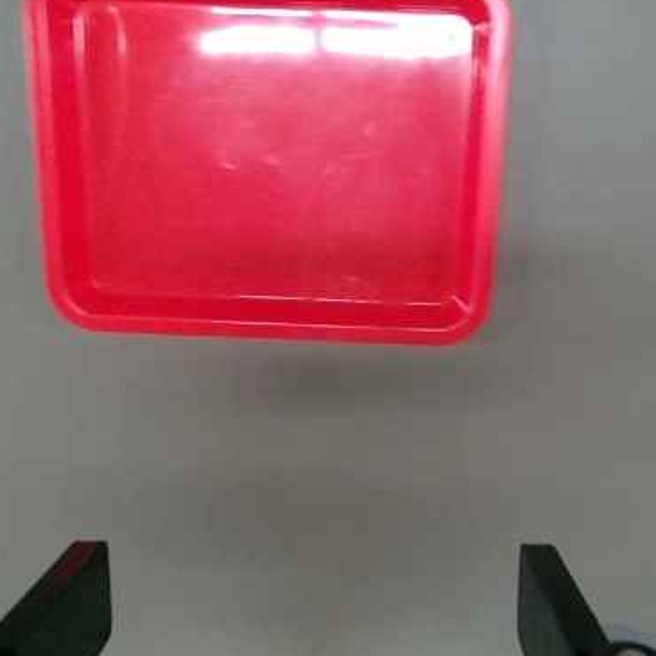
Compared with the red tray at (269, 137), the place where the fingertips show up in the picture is lower.
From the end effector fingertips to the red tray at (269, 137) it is 39.9 cm.
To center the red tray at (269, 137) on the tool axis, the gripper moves 5.8 cm to the left and 14.9 cm up.
